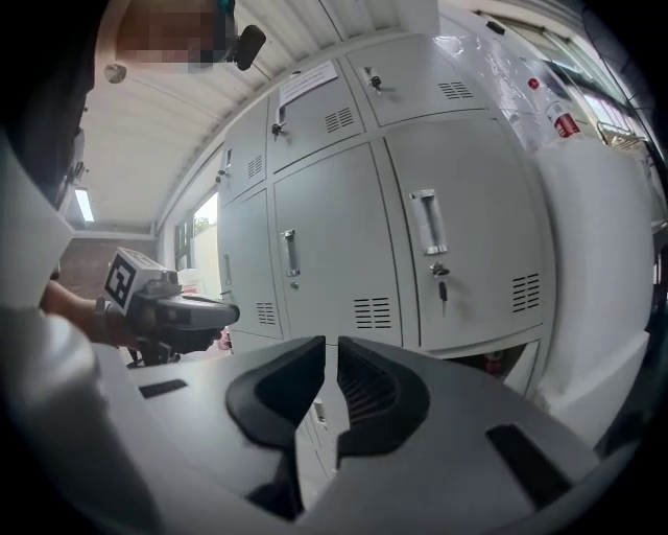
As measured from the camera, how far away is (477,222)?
20.4 cm

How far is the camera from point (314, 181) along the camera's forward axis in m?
0.34

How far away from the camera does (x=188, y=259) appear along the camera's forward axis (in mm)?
2102

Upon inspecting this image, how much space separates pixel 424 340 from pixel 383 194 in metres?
0.27

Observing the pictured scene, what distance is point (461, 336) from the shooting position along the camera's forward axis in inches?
8.32

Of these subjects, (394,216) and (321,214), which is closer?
(394,216)

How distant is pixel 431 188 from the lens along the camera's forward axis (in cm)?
23.2

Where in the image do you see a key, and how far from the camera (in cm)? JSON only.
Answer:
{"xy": [442, 295], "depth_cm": 19.6}

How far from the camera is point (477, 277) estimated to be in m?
0.20

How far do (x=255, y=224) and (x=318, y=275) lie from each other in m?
0.25

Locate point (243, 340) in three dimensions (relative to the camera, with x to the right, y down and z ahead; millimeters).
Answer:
(-307, 260, 461)

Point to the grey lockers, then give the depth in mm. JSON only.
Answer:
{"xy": [335, 230], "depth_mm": 318}

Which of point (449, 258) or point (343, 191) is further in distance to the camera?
point (343, 191)

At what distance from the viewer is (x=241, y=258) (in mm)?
448

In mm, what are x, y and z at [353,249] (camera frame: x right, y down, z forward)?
(37, -28, 303)

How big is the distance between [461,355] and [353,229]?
1.049 feet

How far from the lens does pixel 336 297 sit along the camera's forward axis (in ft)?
1.05

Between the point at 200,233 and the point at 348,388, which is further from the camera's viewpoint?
the point at 200,233

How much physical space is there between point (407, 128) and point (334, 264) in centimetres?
32.6
